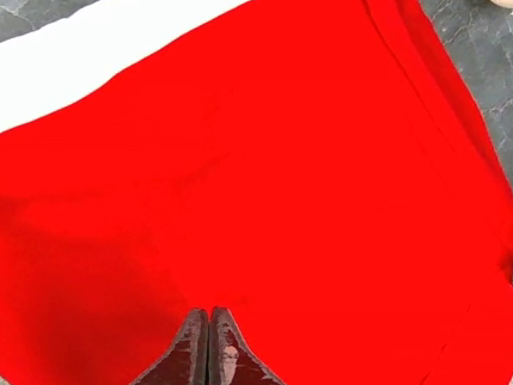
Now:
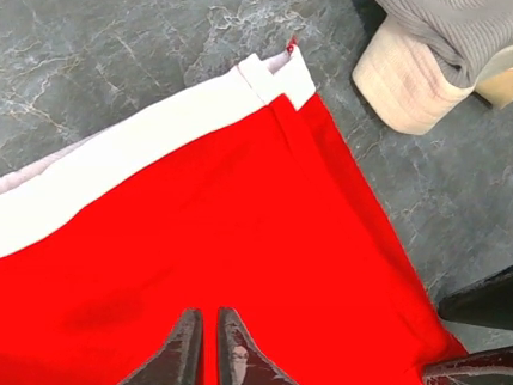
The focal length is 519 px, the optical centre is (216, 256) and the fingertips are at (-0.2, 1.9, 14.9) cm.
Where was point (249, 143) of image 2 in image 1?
[319, 6]
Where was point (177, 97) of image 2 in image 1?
out of view
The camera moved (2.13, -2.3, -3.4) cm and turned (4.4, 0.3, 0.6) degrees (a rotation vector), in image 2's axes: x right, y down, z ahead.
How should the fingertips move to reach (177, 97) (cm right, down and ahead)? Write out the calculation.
Match in image 1: out of view, so can't triangulate
Estimated depth ≈ 21.0 cm
Right of the camera = (x - centre x) × depth / focal length = (177 - 216) × 21.0 / 519 = -1.6 cm
Down from the camera = (y - centre y) × depth / focal length = (97 - 256) × 21.0 / 519 = -6.4 cm
From the fingertips = (right, down, depth) - fingertips = (-1.6, -6.4, 21.0) - (-0.2, 1.9, 14.9) = (-1.4, -8.3, 6.1) cm
Between the fingers? no
